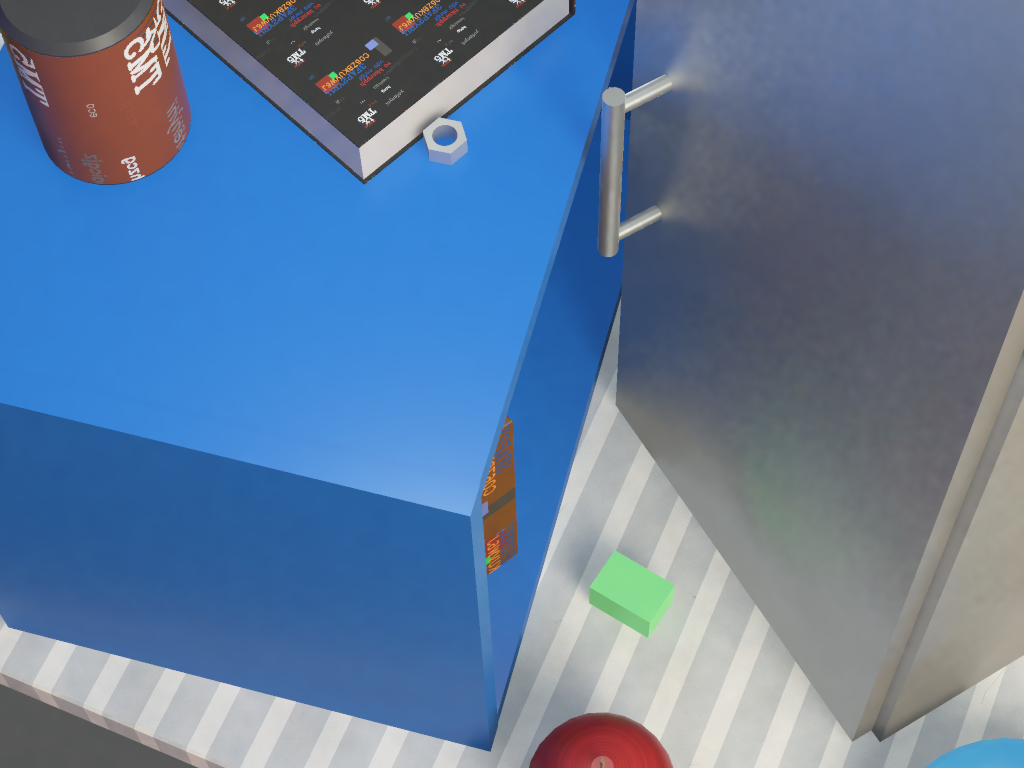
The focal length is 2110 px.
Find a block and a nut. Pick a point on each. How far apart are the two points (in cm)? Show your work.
Block: pixel (631, 594), depth: about 123.9 cm
Nut: pixel (442, 131), depth: about 102.8 cm
Offset in the image plane: about 26.8 cm
Depth offset = 123.9 - 102.8 = 21.1 cm
Straight-line distance = sqrt(offset in the image plane^2 + depth offset^2) = sqrt(26.8^2 + 21.1^2) = 34.1 cm
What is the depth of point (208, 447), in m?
0.953
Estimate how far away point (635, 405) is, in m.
1.285
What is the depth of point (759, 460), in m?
1.126
